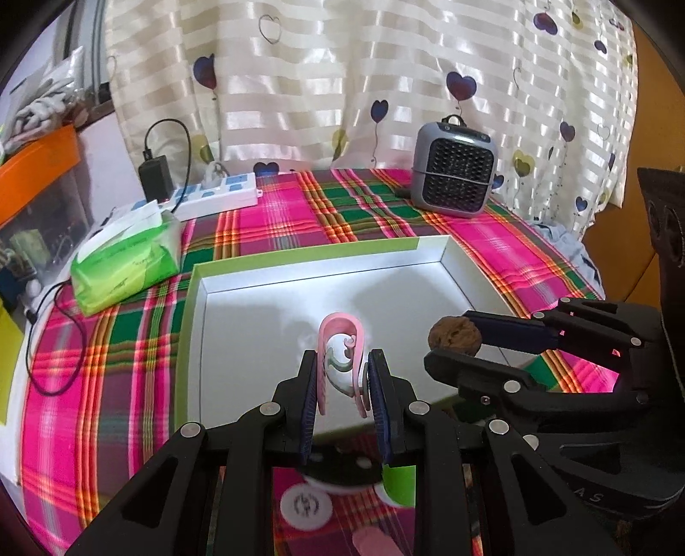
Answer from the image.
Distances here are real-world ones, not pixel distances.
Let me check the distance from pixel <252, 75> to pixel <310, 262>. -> 12.3 inches
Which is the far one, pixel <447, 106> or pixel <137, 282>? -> pixel <447, 106>
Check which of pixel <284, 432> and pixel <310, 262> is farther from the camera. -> pixel <310, 262>
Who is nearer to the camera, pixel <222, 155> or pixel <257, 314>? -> pixel <257, 314>
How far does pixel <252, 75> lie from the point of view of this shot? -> 10.7 inches
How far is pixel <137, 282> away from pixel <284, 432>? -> 9.0 inches
